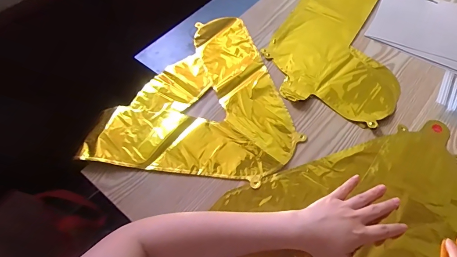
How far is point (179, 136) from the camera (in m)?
0.566
